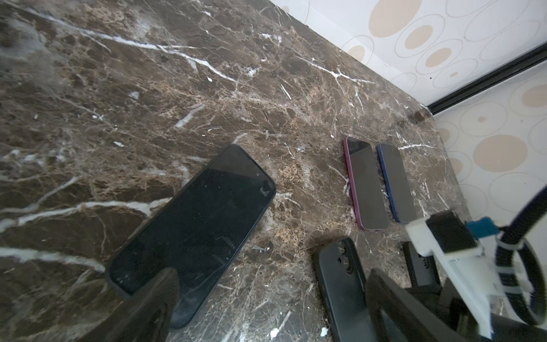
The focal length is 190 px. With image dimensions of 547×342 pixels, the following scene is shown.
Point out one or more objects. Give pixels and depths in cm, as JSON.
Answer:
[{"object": "black phone", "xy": [192, 231], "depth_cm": 16.5}, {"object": "pink-edged phone", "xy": [365, 183], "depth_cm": 31.6}, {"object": "blue-edged phone", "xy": [395, 183], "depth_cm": 36.9}]

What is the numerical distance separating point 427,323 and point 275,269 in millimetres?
155

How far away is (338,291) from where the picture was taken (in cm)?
22.7

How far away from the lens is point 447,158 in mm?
597

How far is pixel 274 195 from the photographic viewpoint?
21.6 cm

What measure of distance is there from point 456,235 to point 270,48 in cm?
32.3

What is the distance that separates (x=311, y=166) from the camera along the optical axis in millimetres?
276

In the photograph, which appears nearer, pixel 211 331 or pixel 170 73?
pixel 211 331

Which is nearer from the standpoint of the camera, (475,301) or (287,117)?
(475,301)

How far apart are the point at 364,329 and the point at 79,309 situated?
277mm

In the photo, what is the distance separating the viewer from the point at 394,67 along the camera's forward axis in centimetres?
55.7

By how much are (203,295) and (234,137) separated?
0.492 feet

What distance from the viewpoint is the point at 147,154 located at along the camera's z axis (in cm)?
17.3

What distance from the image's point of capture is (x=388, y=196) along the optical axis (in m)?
0.356

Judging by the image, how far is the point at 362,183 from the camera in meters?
0.310

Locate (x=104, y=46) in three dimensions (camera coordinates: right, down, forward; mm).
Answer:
(-159, -111, 183)

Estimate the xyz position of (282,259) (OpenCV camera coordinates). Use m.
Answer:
(0.013, 0.090, 0.209)

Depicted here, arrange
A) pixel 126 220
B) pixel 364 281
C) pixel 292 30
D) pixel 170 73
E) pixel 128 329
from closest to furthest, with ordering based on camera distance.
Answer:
pixel 128 329 < pixel 126 220 < pixel 170 73 < pixel 364 281 < pixel 292 30
